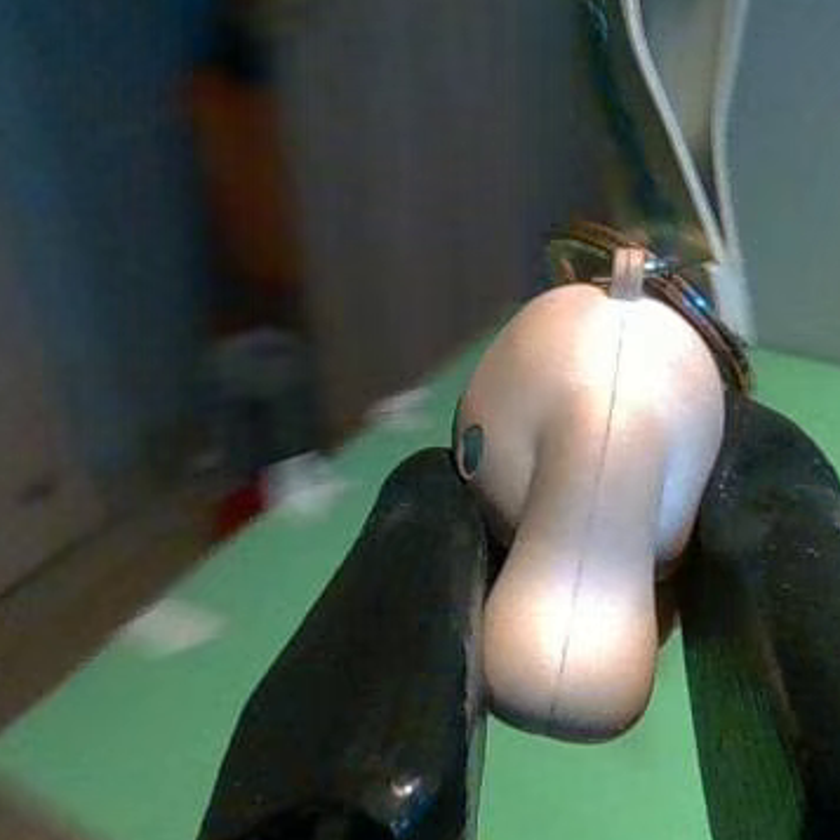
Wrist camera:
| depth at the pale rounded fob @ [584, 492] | 3 in |
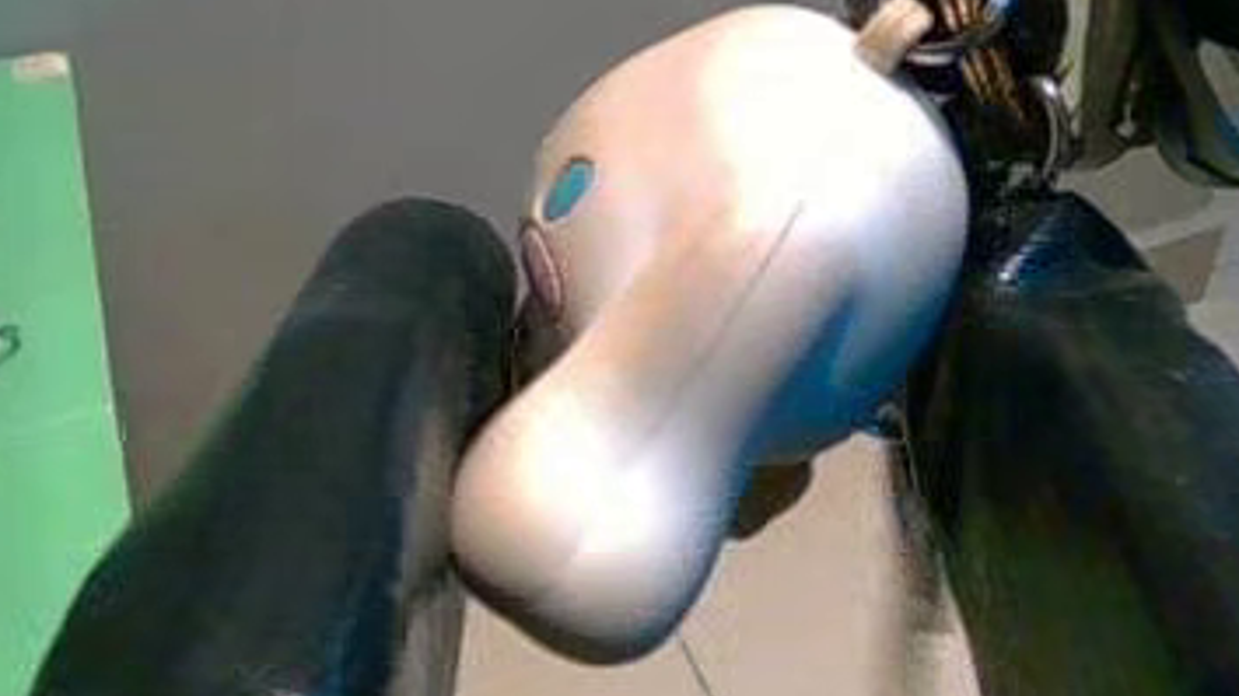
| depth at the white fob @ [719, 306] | 3 in |
